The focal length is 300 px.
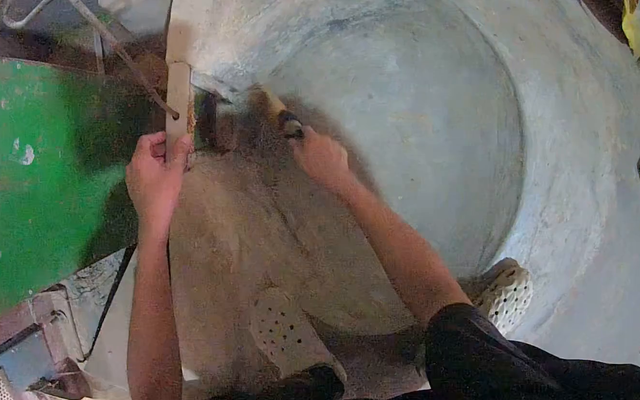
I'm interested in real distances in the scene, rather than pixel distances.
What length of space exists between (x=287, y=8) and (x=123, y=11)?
0.400m

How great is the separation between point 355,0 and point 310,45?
0.562 feet

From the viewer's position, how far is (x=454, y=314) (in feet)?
1.148

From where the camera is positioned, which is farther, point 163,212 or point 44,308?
point 44,308

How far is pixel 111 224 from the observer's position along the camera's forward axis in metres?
0.527

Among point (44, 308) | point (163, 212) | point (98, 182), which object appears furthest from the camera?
point (44, 308)

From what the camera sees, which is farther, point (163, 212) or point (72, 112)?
point (72, 112)

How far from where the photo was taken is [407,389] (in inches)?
21.38

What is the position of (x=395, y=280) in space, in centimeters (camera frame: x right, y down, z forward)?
(11.3, 11.4, 41.2)

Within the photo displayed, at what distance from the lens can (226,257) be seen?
51.8 cm

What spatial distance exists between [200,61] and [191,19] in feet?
0.282

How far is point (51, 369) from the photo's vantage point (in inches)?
21.00

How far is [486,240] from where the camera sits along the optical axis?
521mm

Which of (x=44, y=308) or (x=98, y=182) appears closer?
(x=98, y=182)

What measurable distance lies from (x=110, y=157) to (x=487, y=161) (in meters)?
0.765

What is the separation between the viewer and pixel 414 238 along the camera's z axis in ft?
1.377

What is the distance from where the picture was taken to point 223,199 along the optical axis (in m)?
0.518

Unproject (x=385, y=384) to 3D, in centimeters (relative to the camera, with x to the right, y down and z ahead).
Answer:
(16.0, 39.4, 54.4)

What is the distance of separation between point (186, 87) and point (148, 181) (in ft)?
0.540

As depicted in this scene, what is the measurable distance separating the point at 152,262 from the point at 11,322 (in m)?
0.761

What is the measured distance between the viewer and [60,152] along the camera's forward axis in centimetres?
37.0

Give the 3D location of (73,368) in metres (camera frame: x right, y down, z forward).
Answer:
(-0.833, 0.584, 0.624)

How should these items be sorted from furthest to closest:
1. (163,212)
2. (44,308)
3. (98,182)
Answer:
(44,308) > (98,182) > (163,212)
